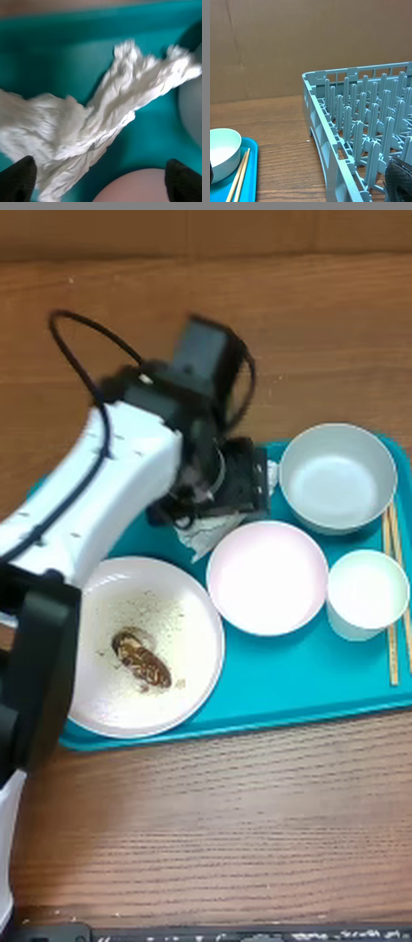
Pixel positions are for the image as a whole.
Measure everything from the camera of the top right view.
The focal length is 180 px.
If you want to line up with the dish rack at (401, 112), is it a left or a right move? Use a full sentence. With the gripper as reference, the dish rack at (401, 112) sits to the right.
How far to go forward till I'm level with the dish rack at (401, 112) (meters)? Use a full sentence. The dish rack at (401, 112) lies ahead of the gripper tips, along the gripper axis, by 0.234 meters.
